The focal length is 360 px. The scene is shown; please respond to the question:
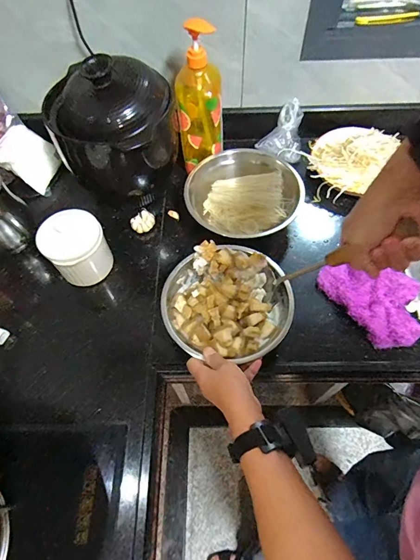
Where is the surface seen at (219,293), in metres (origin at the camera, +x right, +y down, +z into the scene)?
(0.016, 0.023, 0.592)

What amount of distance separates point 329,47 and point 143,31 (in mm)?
361

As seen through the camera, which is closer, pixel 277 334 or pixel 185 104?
pixel 277 334

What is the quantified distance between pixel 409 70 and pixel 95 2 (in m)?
0.62

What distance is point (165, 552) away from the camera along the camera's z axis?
1020 mm

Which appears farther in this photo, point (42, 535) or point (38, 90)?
point (38, 90)

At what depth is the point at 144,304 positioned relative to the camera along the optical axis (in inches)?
26.14

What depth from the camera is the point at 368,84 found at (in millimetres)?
752

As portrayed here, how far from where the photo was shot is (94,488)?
1.687 feet

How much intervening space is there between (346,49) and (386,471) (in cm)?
85.3

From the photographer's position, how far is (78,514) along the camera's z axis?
49.6 centimetres

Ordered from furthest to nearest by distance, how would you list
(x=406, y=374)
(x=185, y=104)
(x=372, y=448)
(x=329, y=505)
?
(x=372, y=448)
(x=329, y=505)
(x=185, y=104)
(x=406, y=374)

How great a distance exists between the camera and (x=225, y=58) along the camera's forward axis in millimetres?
712

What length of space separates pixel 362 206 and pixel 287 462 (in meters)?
0.28

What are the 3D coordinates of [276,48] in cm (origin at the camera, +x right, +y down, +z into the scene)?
(13.0, -45.2, 69.5)

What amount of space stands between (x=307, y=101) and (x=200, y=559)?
1.28 meters

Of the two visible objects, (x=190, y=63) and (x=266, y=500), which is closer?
(x=266, y=500)

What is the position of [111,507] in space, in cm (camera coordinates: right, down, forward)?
(-13.9, 32.3, 50.3)

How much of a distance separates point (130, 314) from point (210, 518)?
2.755 ft

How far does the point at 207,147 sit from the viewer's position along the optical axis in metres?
0.76

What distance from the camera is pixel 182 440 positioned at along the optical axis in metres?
1.19

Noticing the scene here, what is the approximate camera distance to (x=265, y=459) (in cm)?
39.0

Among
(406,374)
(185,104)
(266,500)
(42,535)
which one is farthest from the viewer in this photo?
(185,104)
